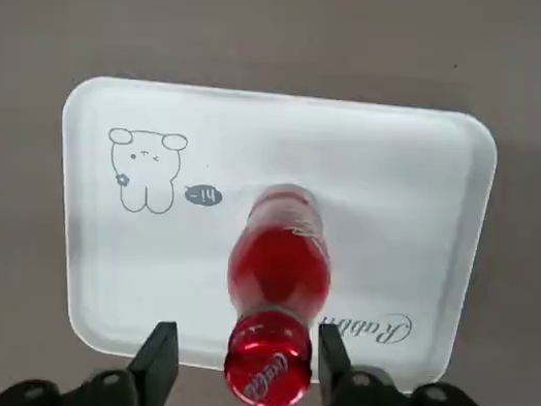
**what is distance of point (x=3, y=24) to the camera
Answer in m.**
About 0.285 metres

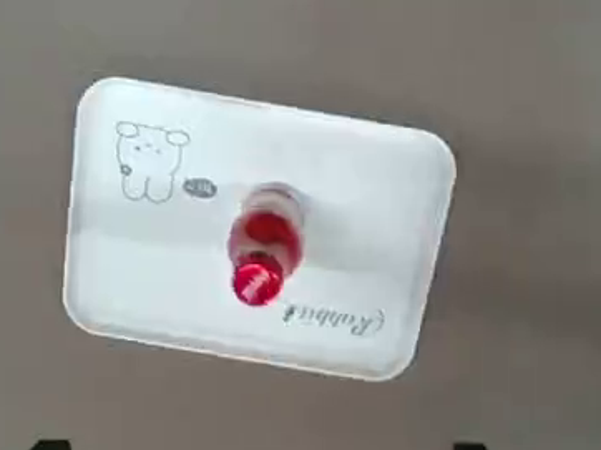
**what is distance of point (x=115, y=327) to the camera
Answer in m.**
About 0.567 metres

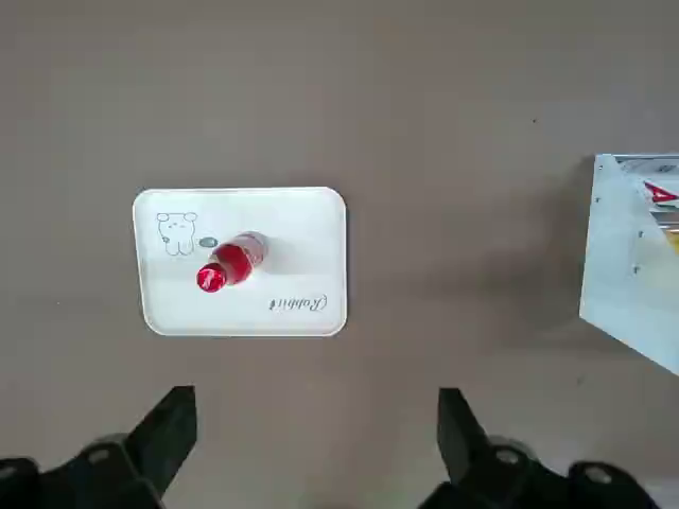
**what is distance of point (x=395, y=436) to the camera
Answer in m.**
About 0.659 metres

